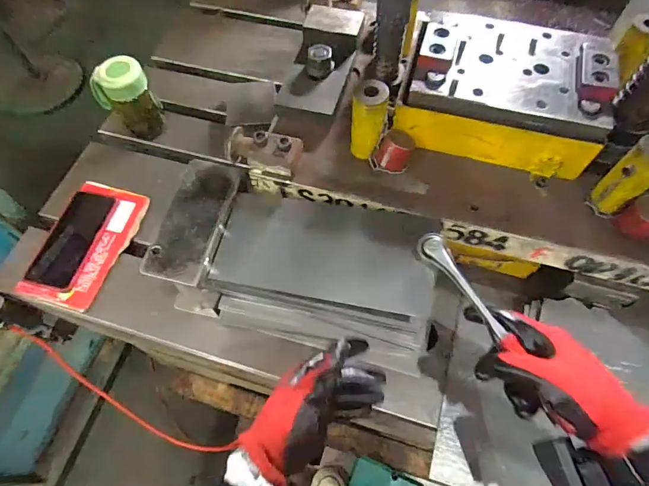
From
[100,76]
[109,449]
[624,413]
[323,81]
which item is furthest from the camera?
[109,449]

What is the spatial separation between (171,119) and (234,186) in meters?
0.301

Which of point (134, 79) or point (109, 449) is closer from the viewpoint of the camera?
point (134, 79)

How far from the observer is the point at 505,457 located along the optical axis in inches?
19.33

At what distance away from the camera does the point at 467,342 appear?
54.7 centimetres

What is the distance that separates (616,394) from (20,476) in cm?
147.6

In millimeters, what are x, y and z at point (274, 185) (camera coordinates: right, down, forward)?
(-66, -76, 544)

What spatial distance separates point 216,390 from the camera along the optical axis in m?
1.274

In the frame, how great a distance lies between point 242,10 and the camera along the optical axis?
926 millimetres

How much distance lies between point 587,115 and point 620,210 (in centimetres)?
11.9

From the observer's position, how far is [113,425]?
4.781 feet

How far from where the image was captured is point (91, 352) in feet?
4.534

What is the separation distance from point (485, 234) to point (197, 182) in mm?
363

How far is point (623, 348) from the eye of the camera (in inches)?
20.30

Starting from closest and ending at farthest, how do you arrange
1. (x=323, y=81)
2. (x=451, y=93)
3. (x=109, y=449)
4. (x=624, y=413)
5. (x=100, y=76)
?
1. (x=624, y=413)
2. (x=451, y=93)
3. (x=323, y=81)
4. (x=100, y=76)
5. (x=109, y=449)

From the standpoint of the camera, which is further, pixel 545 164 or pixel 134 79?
pixel 134 79

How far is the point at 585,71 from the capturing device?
47.1 centimetres

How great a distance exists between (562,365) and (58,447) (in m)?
1.504

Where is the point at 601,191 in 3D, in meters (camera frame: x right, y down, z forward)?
(0.331, -0.061, 0.494)

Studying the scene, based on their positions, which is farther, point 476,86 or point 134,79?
point 134,79

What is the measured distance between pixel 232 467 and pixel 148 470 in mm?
1408

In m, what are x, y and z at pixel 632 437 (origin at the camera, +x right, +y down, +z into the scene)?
(0.240, 0.152, 0.324)

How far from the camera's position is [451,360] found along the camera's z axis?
1.779 ft
